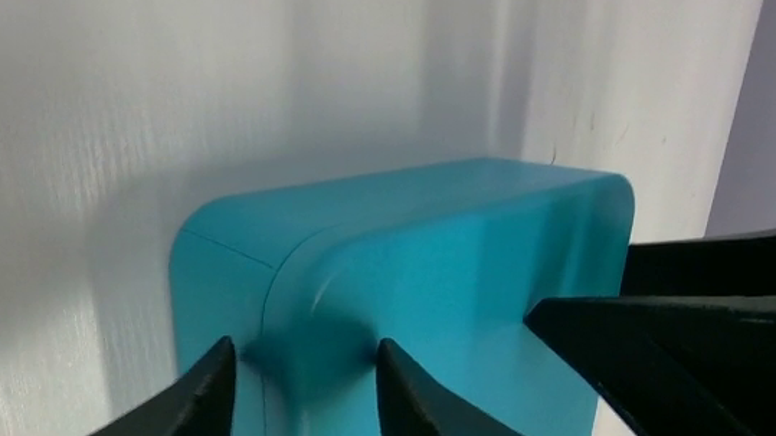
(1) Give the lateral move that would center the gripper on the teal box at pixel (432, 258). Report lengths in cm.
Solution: right: 3.5
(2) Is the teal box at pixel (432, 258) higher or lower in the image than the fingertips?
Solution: higher
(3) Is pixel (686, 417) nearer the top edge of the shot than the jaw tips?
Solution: no
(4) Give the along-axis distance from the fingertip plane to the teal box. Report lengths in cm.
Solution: 2.2
